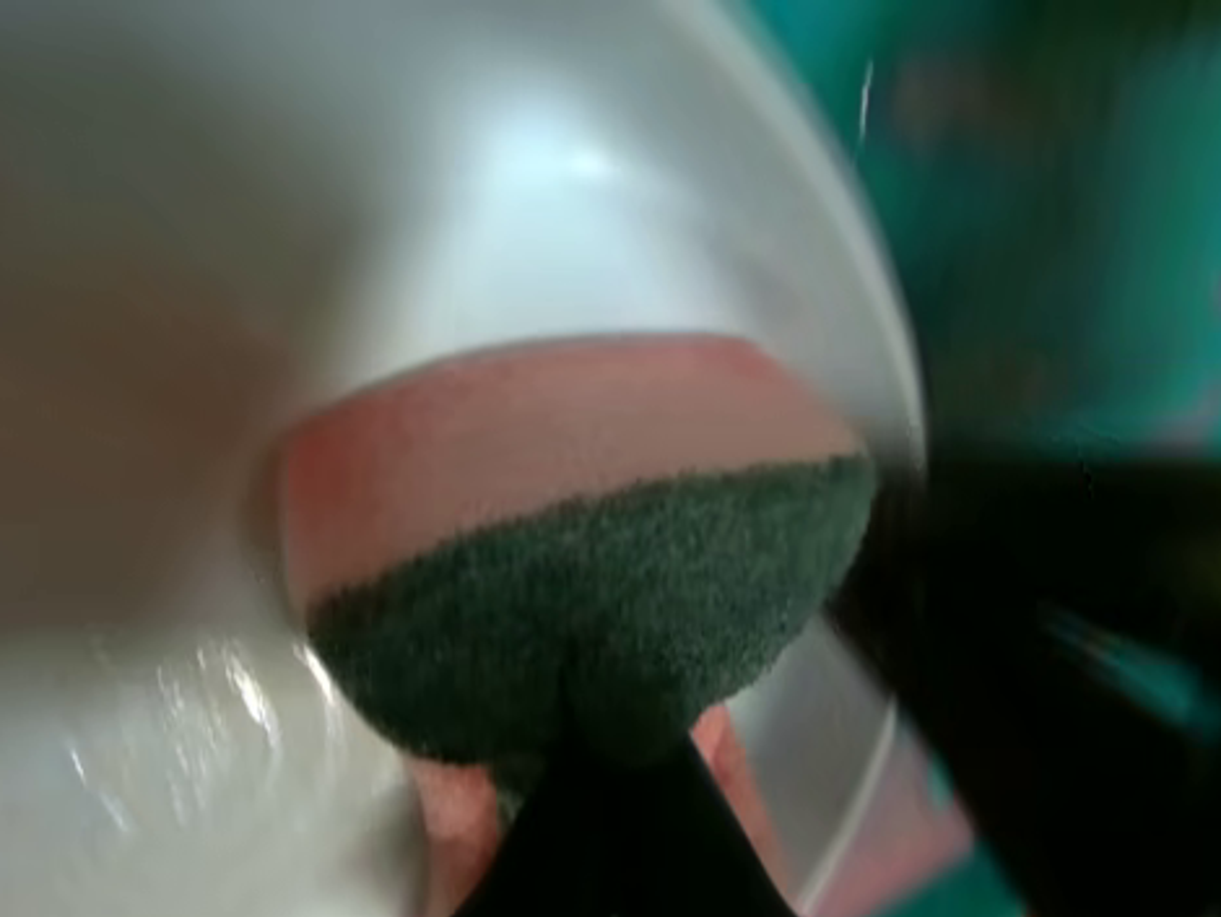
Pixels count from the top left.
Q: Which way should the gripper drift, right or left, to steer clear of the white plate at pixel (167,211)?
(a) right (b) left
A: a
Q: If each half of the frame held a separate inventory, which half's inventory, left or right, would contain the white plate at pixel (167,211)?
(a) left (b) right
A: a
